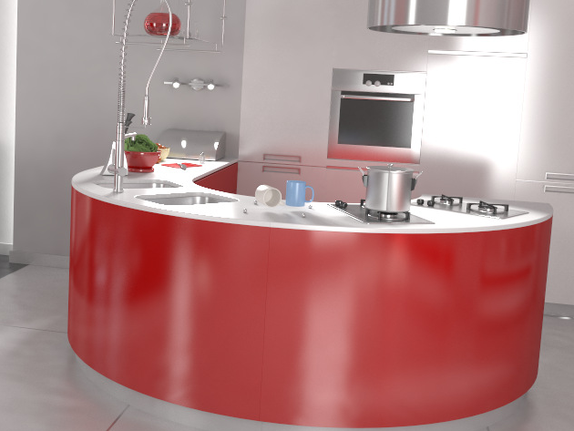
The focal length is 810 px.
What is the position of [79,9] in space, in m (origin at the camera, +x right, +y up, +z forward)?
(-1.44, 1.43, 5.47)

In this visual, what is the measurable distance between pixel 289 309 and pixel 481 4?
53.8 inches

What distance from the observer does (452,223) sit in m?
3.29

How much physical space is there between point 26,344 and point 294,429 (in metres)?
1.64

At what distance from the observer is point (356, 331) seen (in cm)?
313

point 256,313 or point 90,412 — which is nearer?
point 256,313

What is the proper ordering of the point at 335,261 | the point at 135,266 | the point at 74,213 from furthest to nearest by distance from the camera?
the point at 74,213 → the point at 135,266 → the point at 335,261

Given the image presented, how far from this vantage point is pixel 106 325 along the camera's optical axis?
3.48 m

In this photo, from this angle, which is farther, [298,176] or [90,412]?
[298,176]

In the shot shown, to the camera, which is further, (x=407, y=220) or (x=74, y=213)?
(x=74, y=213)

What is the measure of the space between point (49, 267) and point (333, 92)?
2379mm

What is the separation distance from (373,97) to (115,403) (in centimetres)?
271

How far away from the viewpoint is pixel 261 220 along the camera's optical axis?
3.07 m

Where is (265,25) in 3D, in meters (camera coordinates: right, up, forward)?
(-0.14, 1.26, 5.32)

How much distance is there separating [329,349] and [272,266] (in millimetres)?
384

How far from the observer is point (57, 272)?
5613 millimetres

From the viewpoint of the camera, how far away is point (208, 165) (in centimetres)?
494

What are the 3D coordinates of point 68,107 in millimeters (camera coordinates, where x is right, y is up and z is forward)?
(-1543, 766, 5588)

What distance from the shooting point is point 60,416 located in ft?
10.8

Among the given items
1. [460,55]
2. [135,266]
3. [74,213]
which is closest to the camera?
[135,266]

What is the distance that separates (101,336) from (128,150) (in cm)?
120

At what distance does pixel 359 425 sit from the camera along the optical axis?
10.5 ft

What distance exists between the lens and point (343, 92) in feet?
17.5
